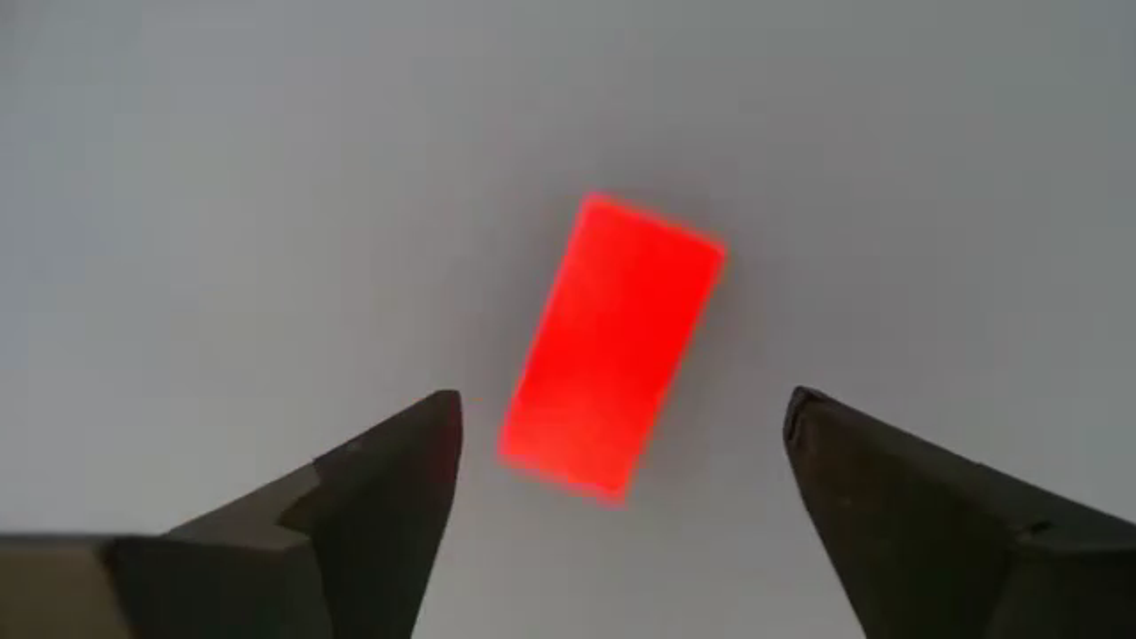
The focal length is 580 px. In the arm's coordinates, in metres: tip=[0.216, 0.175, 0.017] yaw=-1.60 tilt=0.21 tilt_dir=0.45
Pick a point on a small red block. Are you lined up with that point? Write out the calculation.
Small red block: pixel (641, 267)
Going straight down, the gripper lands at: (626, 412)
Gap right in the picture: about 0.003 m
Gap up in the picture: about 0.030 m
Picture right, in the arm's axes = (cos(yaw), sin(yaw)) = (cos(-1.60), sin(-1.60)) = (-0.029, -1.000)
Picture up, in the arm's axes = (-sin(yaw), cos(yaw)) = (1.000, -0.029)
Move = gap right * picture right + gap up * picture up = 0.003 * (-0.029, -1.000) + 0.030 * (1.000, -0.029) = (0.030, -0.004) m
Goal = tip + move = (0.216, 0.175) + (0.030, -0.004) = (0.246, 0.171) m
Length of the move = sqrt(0.030^2 + (-0.004)^2) = 0.030 m
Lined up (within 0.02 m)? 0.030 >= 0.02, so no
